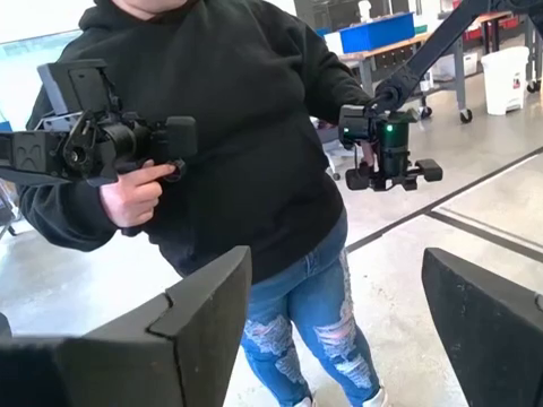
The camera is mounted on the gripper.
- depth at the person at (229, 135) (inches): 22
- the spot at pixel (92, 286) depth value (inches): 107
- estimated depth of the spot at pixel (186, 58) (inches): 21
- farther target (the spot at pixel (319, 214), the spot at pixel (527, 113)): spot at pixel (527, 113)
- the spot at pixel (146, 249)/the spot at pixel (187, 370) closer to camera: spot at pixel (187, 370)
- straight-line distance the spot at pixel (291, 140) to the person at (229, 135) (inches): 4
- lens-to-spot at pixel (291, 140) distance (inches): 24
